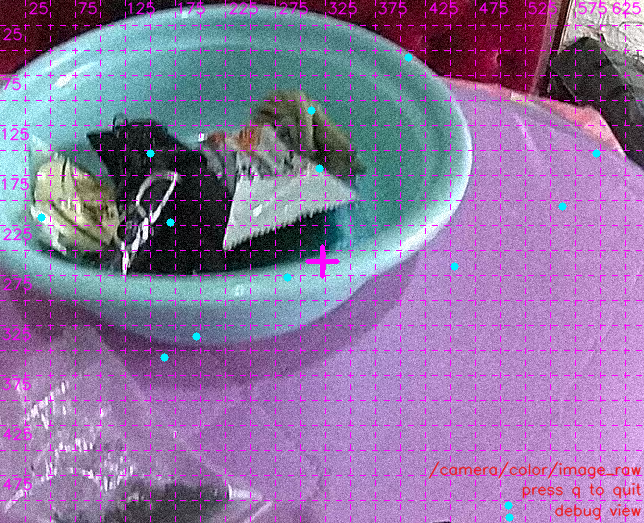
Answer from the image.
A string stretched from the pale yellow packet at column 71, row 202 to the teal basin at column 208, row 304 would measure 5.5 in.
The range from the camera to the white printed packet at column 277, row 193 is 11.0 in.
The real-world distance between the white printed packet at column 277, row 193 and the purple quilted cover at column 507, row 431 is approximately 6.8 in.
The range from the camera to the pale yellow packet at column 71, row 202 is 10.5 in.
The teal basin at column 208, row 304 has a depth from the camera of 7.0 in.
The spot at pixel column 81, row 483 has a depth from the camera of 8.3 in.
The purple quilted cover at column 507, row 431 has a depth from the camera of 10.0 in.
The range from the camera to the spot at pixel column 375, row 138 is 13.1 in.
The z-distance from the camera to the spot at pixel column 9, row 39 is 36.8 in.
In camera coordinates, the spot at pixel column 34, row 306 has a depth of 10.9 in.
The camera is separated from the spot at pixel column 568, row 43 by 48.3 in.
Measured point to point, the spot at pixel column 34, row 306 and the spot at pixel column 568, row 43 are 56.0 in apart.
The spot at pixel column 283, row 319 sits 9.7 in from the camera.
